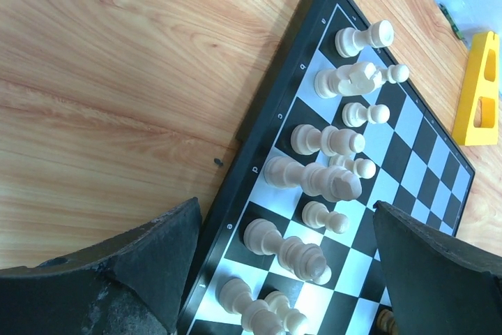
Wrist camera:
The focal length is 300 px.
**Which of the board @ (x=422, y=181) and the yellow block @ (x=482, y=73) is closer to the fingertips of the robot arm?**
The board — that one's closer.

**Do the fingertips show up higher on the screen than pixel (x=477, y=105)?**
No.

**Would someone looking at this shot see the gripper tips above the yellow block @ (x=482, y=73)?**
No.

